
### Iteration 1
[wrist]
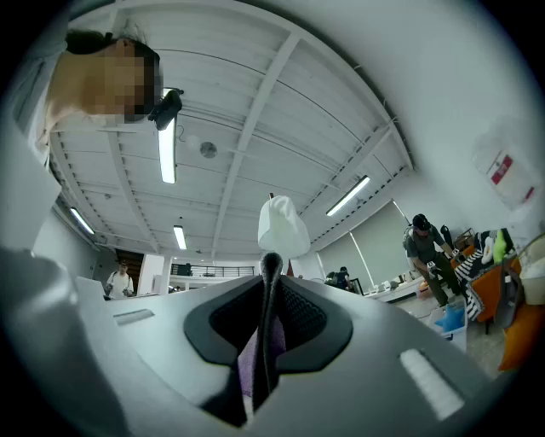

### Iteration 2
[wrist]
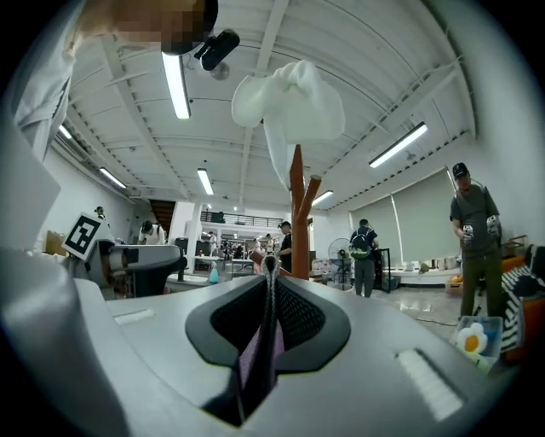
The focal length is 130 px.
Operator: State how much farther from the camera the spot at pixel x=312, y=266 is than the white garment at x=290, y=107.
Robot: 4.34 meters
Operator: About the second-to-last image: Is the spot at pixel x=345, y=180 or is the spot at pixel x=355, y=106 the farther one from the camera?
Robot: the spot at pixel x=345, y=180
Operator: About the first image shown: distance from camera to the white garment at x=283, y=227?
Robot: 0.55 meters
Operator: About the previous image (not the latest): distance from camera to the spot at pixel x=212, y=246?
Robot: 3.64 meters
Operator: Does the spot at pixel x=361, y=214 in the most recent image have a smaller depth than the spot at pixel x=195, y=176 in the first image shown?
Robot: no
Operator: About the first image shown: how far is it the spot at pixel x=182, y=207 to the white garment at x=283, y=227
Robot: 2.56 meters
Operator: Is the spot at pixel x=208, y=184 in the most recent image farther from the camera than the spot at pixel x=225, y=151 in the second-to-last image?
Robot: yes
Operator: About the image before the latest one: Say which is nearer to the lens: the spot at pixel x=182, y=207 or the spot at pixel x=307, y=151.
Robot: the spot at pixel x=307, y=151
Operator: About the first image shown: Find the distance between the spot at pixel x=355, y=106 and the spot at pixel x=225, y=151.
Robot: 1.97 meters
